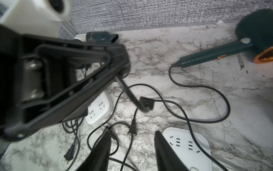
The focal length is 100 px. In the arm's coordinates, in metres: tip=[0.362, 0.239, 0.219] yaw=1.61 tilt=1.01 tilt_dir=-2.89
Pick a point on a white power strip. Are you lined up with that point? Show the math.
White power strip: at (189, 146)
Spot straight below the gripper: (157, 139)
Error right in the image: about 0.074 m
Error up in the image: about -0.012 m
Image right, in the arm's axes = (cos(yaw), sin(yaw)) = (cos(1.61), sin(1.61)) = (-0.039, 0.999)
Image up, in the arm's axes = (-sin(yaw), cos(yaw)) = (-0.999, -0.039)
Move = error right * image right + error up * image up = 0.074 * (-0.039, 0.999) + (-0.012) * (-0.999, -0.039) = (0.009, 0.074) m
Goal = tip + move = (0.362, 0.239) + (0.009, 0.074) = (0.371, 0.313) m
Distance to move = sqrt(0.009^2 + 0.074^2) = 0.075 m
Lined up (within 0.02 m)? 0.075 >= 0.02, so no
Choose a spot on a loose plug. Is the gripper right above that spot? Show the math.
Loose plug: at (132, 131)
Spot straight below the gripper: (157, 139)
Error right in the image: about -0.066 m
Error up in the image: about 0.020 m
Image right, in the arm's axes = (cos(yaw), sin(yaw)) = (cos(1.61), sin(1.61)) = (-0.039, 0.999)
Image up, in the arm's axes = (-sin(yaw), cos(yaw)) = (-0.999, -0.039)
Move = error right * image right + error up * image up = -0.066 * (-0.039, 0.999) + 0.020 * (-0.999, -0.039) = (-0.017, -0.067) m
Goal = tip + move = (0.362, 0.239) + (-0.017, -0.067) = (0.345, 0.172) m
Distance to move = sqrt((-0.017)^2 + (-0.067)^2) = 0.069 m
Lined up (within 0.02 m)? 0.069 >= 0.02, so no
